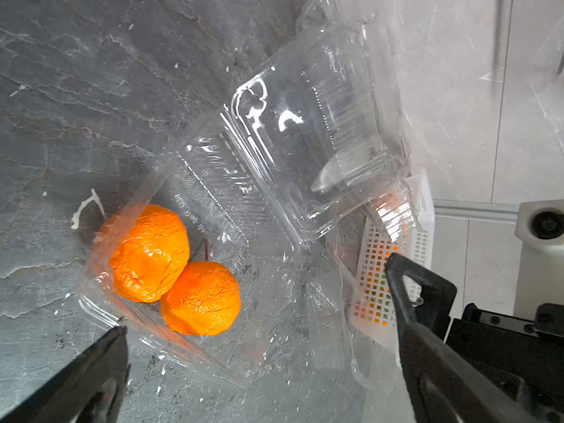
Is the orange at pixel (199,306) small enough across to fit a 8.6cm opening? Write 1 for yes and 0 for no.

1

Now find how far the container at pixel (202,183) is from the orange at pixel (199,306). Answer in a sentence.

The direct distance between the orange at pixel (199,306) and the container at pixel (202,183) works out to 10.1cm.

